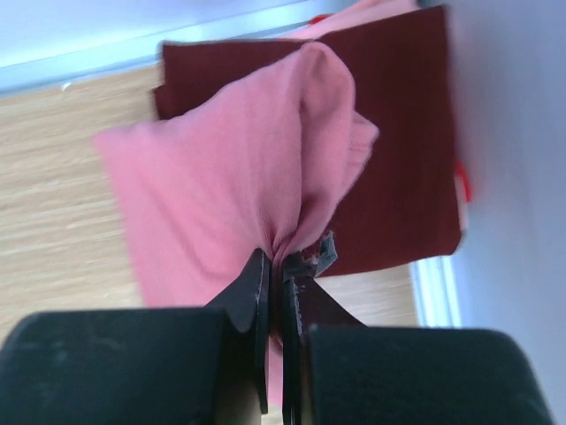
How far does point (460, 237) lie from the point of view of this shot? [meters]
0.295
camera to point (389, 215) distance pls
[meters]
0.279
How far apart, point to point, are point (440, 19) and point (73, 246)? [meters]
0.421
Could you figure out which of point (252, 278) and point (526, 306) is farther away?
point (526, 306)
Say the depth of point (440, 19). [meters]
0.261
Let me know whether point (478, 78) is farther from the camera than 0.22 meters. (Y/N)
Y
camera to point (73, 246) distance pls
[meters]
0.387
